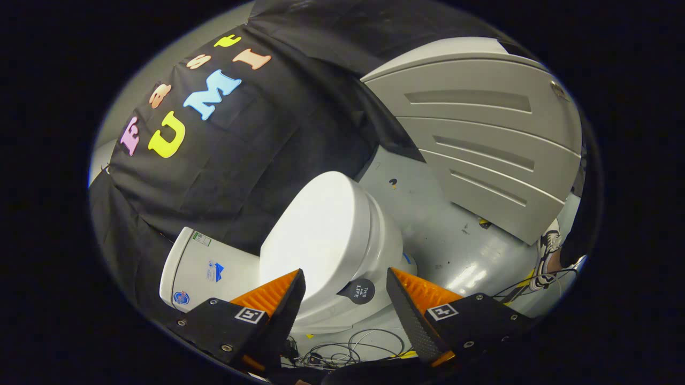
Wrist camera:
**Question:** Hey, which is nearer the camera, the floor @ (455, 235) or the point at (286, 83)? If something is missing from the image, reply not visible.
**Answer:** Comparing the floor @ (455, 235) and the point at (286, 83), the smaller distance from the camera belongs to the floor @ (455, 235).

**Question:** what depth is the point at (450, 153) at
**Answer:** The image puts the point at (450, 153) at a depth of 32 centimetres.

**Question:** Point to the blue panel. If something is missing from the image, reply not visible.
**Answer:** not visible

